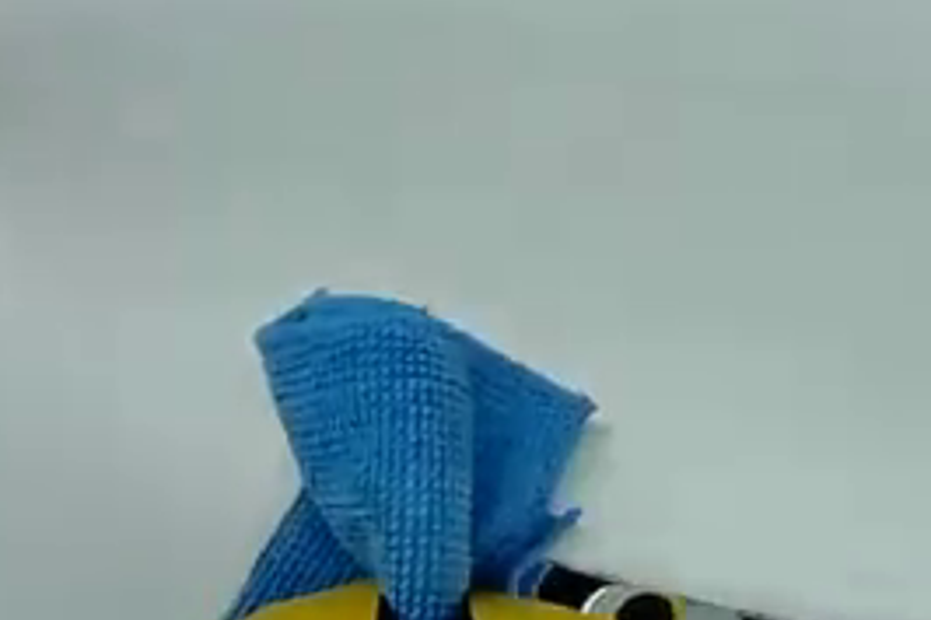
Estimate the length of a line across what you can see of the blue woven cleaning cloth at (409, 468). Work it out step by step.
Real span ≈ 4.4 cm
Endpoints: (389, 605), (433, 317)
Span in pixels = √((433 - 389)² + (605 - 317)²) = 291 px
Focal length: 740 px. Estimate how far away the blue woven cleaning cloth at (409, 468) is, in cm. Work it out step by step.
Distance = focal length × real span / span in pixels = 740 × 4.4 / 291 = 11.2 cm
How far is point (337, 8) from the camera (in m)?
0.23
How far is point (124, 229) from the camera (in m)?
0.22
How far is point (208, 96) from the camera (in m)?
0.23
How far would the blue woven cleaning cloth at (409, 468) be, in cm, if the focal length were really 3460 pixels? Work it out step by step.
Distance = focal length × real span / span in pixels = 3460 × 4.4 / 291 = 52.3 cm
